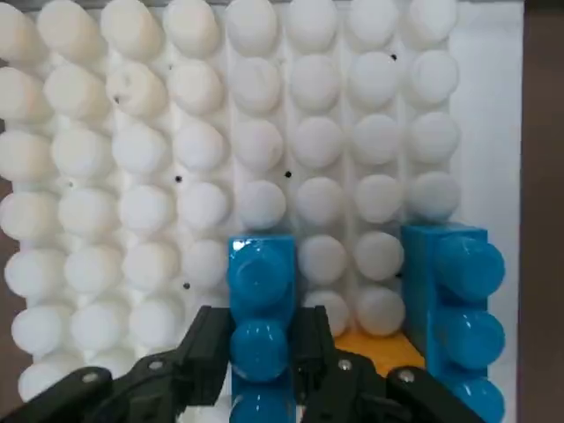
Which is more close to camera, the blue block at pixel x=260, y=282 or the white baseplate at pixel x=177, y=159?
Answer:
The blue block is closest.
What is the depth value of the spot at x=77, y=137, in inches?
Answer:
6.9 inches from the camera.
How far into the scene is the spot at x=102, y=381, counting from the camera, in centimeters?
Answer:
8.9 centimeters from the camera.
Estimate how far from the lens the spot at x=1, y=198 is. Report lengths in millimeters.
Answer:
Estimated at 213 millimeters.
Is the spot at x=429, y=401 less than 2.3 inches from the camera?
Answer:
No.
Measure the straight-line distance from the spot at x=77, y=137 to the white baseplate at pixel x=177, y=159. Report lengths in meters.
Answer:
Around 0.052 meters.
